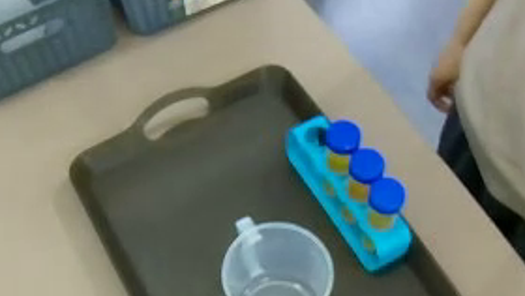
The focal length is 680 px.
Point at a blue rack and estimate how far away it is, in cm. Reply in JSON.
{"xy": [375, 246], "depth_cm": 64.8}
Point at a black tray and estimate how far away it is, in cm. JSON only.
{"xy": [167, 197], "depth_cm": 75.7}
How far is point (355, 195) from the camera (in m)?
0.663
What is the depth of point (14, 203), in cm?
78.3
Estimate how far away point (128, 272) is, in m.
0.710
